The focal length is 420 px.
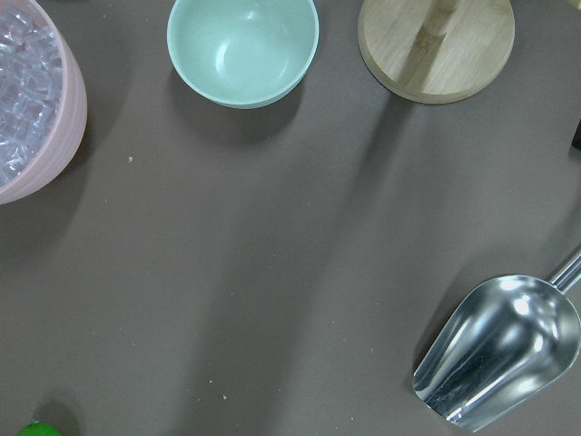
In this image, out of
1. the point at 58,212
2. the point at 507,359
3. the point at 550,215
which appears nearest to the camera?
the point at 507,359

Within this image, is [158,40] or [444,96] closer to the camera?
[444,96]

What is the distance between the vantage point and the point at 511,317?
1.181 ft

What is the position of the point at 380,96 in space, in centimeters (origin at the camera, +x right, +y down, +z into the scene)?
(8.8, -11.8, 41.4)

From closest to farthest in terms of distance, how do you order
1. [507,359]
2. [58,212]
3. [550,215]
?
[507,359], [550,215], [58,212]

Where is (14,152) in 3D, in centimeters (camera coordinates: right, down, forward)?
(-24.3, -5.7, 36.8)

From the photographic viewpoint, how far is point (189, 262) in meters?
0.41

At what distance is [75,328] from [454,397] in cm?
35.6

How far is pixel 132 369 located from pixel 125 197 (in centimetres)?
16.5

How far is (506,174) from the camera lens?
39.9 cm

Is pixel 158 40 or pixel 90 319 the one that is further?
pixel 158 40

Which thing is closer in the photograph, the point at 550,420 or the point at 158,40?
the point at 550,420

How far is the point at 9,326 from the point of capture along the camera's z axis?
1.337 ft

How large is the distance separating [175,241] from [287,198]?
0.12 m

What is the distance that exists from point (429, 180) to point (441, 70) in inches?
4.19

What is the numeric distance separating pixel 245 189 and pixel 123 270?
0.14 m

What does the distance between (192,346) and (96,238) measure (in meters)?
0.14

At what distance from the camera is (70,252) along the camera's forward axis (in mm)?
413

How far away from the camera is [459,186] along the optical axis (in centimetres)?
40.0

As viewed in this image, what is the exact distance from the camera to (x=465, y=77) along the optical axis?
1.320 feet

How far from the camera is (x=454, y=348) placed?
0.37m

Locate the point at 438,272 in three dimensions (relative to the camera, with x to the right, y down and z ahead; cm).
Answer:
(13.8, 5.2, 39.2)

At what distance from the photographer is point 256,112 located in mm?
419
